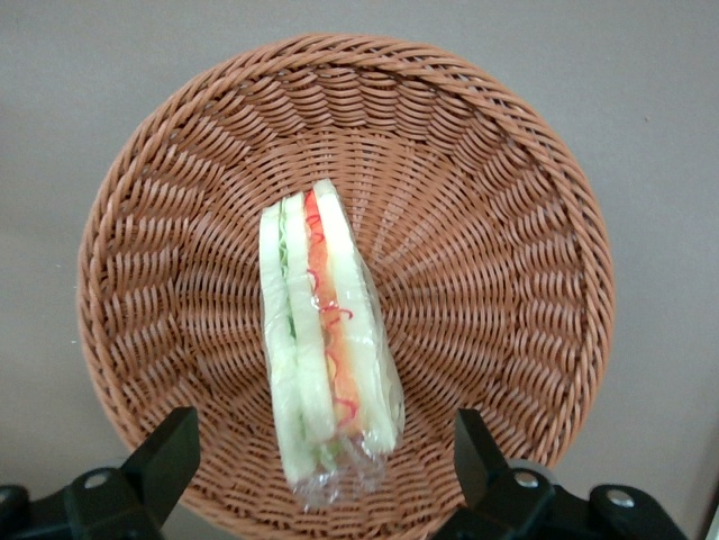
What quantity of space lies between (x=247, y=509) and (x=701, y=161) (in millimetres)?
359

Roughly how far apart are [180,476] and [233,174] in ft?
0.611

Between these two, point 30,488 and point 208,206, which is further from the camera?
point 30,488

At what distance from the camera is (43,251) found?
288 millimetres

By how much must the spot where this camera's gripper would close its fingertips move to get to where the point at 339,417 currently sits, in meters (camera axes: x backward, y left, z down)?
(-0.012, -0.003, 0.005)

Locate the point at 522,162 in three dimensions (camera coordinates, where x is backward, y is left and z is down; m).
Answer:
(-0.230, -0.085, -0.060)

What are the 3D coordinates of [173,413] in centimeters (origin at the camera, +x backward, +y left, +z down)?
(-14.0, 6.1, 4.4)

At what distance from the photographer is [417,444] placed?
29.1cm

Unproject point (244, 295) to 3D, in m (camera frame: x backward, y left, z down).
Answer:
(-0.279, 0.076, 0.012)

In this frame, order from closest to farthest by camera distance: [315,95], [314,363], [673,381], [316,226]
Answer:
[314,363] → [316,226] → [315,95] → [673,381]

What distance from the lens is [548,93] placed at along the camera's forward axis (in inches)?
10.68

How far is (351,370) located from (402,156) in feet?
0.468

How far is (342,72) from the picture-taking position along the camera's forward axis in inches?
8.81

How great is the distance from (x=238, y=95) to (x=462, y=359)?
0.204 m

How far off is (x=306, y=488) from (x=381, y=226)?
6.10 inches

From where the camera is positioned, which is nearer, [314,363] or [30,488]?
[314,363]

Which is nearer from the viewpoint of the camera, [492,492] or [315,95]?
[492,492]

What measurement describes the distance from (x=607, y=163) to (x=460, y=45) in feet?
0.393

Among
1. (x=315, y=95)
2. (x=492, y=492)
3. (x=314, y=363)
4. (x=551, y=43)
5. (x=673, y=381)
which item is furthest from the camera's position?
(x=673, y=381)

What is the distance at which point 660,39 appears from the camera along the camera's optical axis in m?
0.266

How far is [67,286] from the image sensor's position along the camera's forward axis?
292 mm

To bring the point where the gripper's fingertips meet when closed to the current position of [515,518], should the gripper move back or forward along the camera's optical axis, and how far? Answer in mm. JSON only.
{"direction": "back", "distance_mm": 73}

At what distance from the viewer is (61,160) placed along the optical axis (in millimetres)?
279

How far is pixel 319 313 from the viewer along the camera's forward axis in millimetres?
197

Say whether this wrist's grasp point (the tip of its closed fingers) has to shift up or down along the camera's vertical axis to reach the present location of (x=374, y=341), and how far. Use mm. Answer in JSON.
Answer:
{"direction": "up", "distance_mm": 24}

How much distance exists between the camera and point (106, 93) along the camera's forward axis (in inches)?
10.75

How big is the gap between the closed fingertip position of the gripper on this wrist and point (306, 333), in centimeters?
4.2
